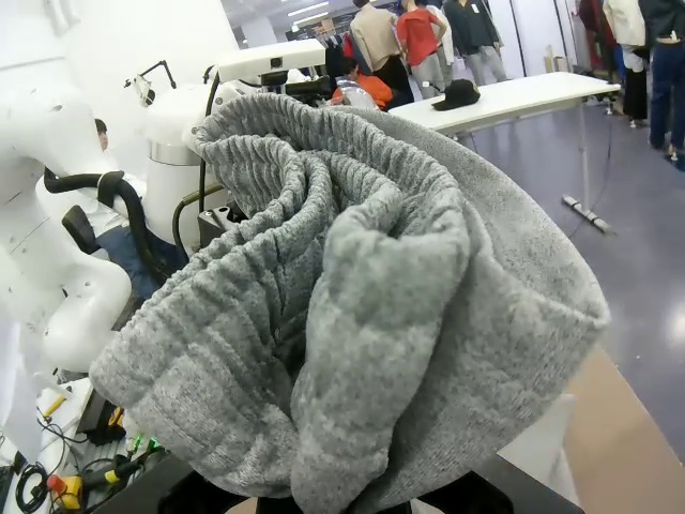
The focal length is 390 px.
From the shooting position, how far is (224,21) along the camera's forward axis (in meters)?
3.27

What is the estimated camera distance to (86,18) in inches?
110.96

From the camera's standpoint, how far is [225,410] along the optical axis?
79 mm

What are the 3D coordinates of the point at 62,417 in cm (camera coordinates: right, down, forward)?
(-76.3, 40.4, 80.2)

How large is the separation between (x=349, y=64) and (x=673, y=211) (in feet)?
10.58

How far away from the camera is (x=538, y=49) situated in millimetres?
4440

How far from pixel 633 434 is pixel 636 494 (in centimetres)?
8.1

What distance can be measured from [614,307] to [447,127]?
3.670ft

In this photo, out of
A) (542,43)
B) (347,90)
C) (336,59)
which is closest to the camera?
(347,90)

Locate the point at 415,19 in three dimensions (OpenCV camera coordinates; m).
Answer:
(0.691, -2.371, 3.134)

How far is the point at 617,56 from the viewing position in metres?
2.88

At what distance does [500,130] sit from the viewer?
12.175 feet

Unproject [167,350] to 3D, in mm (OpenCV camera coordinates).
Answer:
(-38, 18, 76)

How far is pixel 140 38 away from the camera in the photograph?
311.2 cm

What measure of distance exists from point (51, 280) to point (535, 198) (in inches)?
105.00

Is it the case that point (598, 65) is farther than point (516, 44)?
No

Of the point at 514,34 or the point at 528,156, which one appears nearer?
the point at 528,156

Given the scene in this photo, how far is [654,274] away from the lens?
1501mm

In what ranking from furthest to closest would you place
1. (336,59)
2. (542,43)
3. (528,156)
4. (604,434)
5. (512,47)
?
(512,47)
(542,43)
(336,59)
(528,156)
(604,434)

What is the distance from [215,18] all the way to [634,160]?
407.6 cm

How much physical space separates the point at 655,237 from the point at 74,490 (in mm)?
2687

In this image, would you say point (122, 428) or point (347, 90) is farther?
point (347, 90)

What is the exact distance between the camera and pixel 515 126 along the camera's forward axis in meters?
3.68
